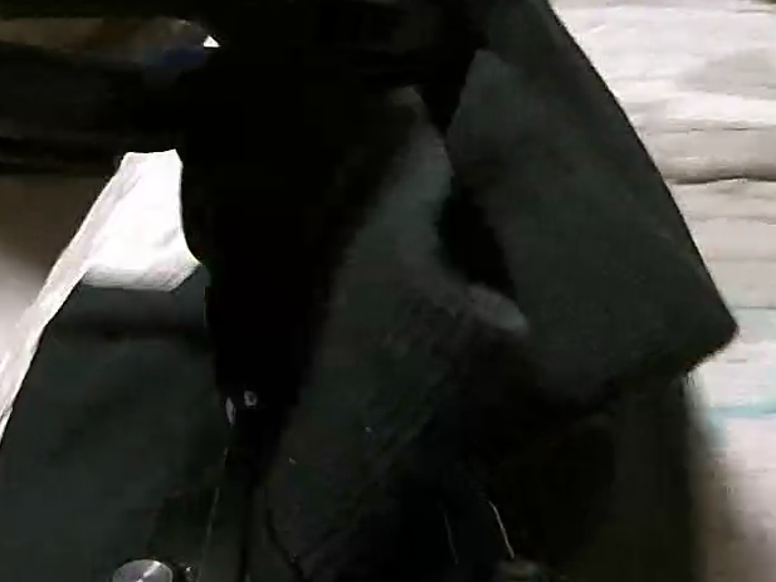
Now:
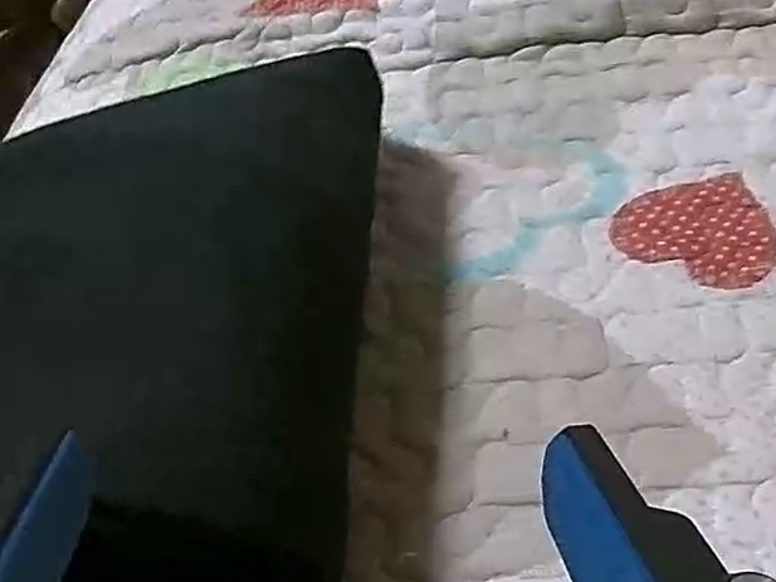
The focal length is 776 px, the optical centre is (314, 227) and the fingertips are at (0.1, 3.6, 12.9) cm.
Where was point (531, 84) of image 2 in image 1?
[730, 227]
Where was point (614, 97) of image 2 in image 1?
out of view
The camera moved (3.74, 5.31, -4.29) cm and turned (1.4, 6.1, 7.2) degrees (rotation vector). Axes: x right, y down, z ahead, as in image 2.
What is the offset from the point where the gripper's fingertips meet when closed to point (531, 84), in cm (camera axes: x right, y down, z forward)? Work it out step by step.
Match in image 1: (730, 227)
Lens distortion: large, but it mostly cancels out here
Corrected for the turn = (730, 227) rotated by (-1.4, -6.1, -7.2) degrees = (627, 201)
Shift in y = 201 - 84 = 117 px
Pixels from centre = 201 - 227 = -26 px
Depth = (focal length · move down - pixels from centre · move ahead) / shift = (776 · 5.31 - (-26) · (-4.29)) / 117 = (4120.56 - 111.54) / 117 = 4009.02 / 117 = 34.3 cm
Right of the camera ≈ 10.0 cm
Down from the camera ≈ -6.6 cm
Offset = (right, down, depth) - fingertips = (10.0, -6.6, 34.3) - (0.1, 3.6, 12.9) = (9.9, -10.2, 21.4) cm
Is that point where the fingertips would close? no
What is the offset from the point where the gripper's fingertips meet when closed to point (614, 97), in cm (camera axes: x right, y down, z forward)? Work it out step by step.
Match in image 1: out of view, so can't triangulate
Depth by eye ≈ 32.1 cm
Right of the camera ≈ 13.2 cm
Down from the camera ≈ -5.7 cm
Offset = (right, down, depth) - fingertips = (13.2, -5.7, 32.1) - (0.1, 3.6, 12.9) = (13.1, -9.3, 19.2) cm
Is that point where the fingertips would close? no
